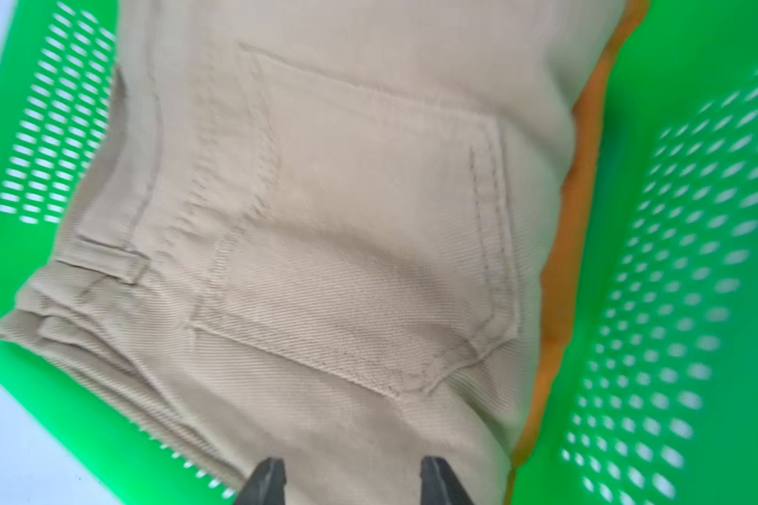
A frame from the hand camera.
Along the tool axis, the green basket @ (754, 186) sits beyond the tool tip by 0.046 m.
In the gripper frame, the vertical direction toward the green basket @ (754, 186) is up.
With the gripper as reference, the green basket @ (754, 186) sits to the right.
